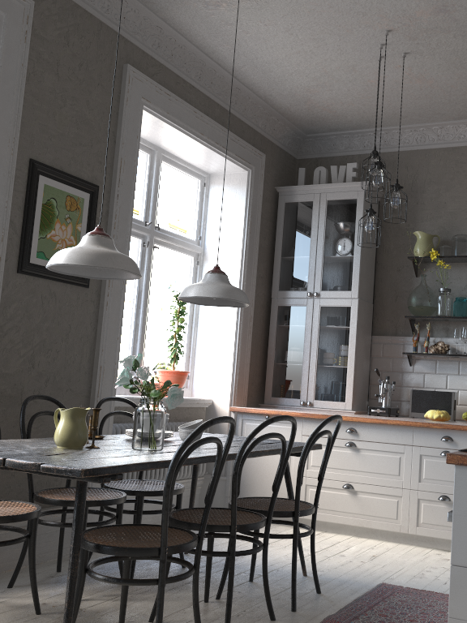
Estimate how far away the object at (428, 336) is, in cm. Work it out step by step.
Opposite edges: (429, 322), (425, 353)
Actual span ≈ 25.3 cm
Apparent span = √((429 − 425)² + (353 − 322)²) = 31 px
Focal length ≈ 720 px
Distance = focal length × actual span ÷ apparent span = 720 × 25.3 ÷ 31 = 587.6 cm
